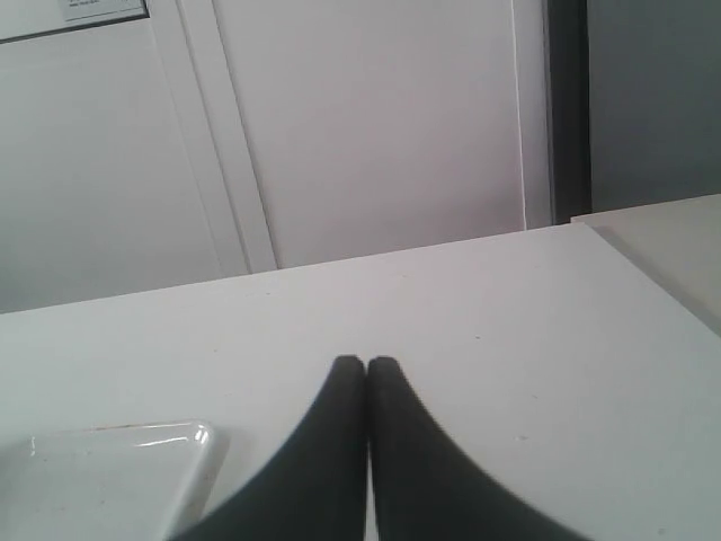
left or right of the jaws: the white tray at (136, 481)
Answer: Left.
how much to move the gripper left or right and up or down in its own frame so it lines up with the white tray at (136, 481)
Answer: Left 16.1 centimeters and down 23.6 centimeters.
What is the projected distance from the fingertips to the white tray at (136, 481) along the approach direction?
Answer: 22.6 centimeters.
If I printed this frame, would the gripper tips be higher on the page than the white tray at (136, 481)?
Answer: Yes.
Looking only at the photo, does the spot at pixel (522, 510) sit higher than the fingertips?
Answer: No.
